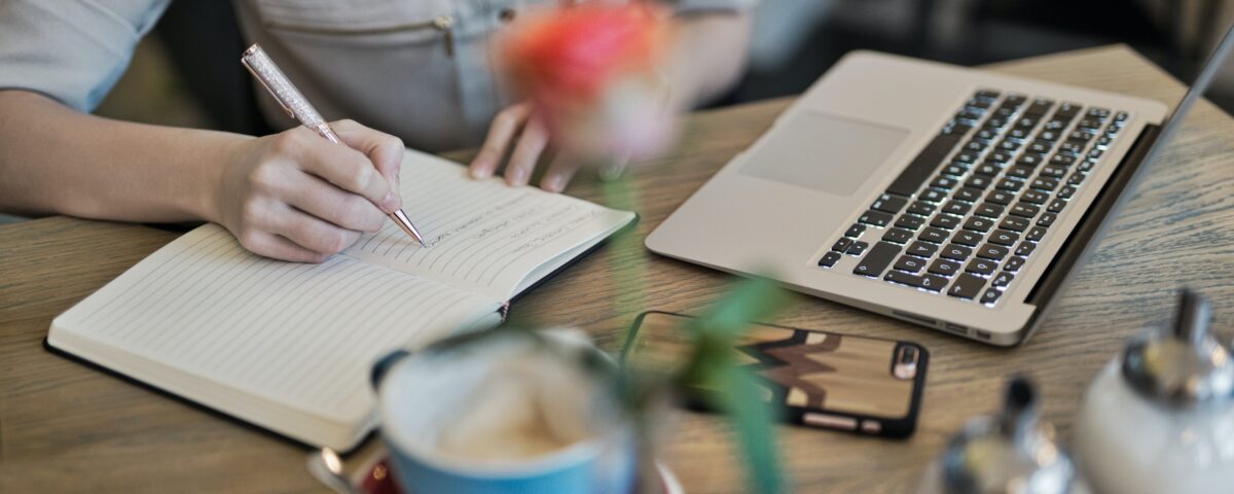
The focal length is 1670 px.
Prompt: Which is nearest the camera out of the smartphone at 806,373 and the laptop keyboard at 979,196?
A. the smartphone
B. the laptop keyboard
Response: A.

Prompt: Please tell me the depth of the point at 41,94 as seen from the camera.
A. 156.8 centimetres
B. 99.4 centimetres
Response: B.

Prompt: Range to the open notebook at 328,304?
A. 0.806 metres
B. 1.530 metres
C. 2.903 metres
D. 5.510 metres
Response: A.

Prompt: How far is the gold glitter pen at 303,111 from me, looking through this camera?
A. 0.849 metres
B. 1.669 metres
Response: A.

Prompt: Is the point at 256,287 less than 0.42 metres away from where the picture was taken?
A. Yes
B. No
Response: B.

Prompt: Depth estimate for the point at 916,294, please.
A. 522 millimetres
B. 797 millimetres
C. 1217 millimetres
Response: B.

